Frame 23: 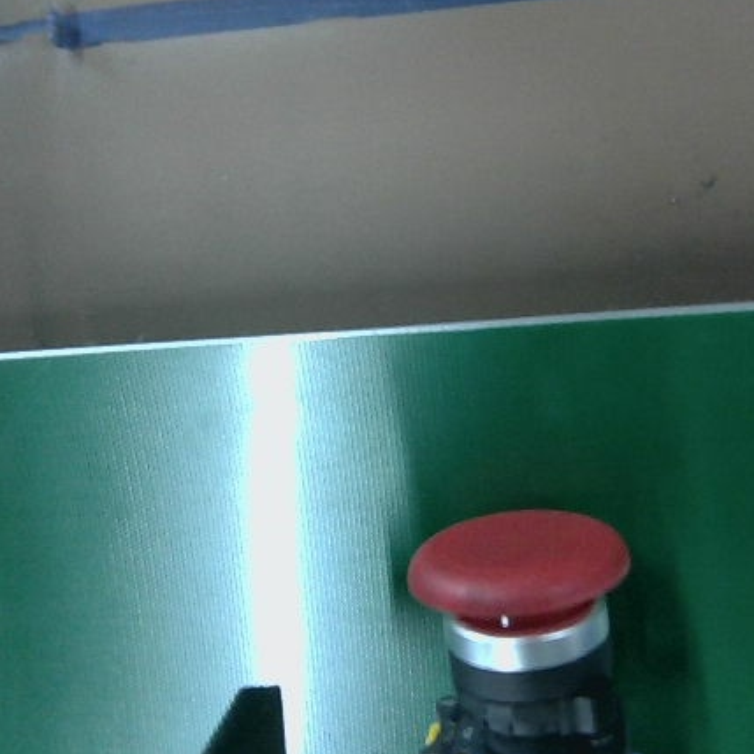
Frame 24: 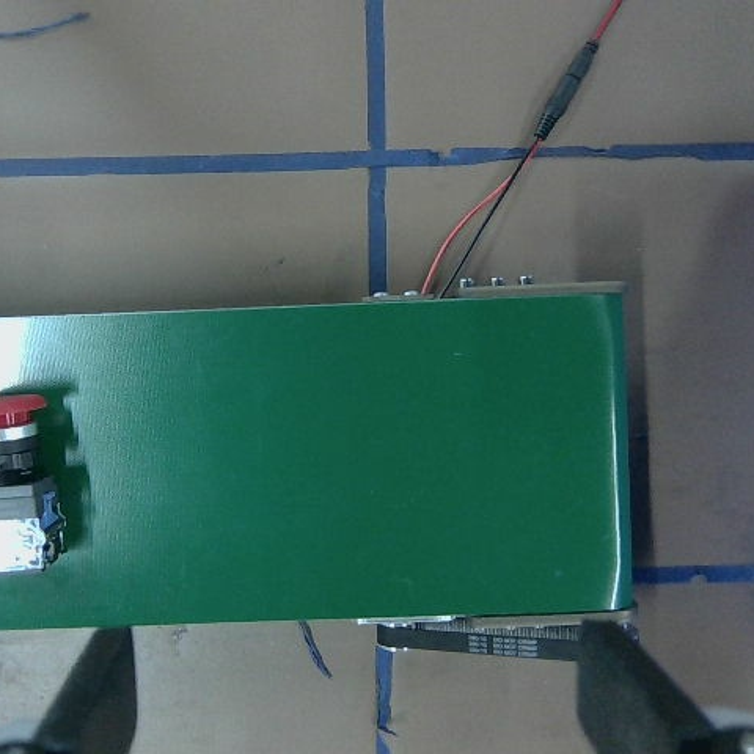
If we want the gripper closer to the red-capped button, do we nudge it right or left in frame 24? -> Left
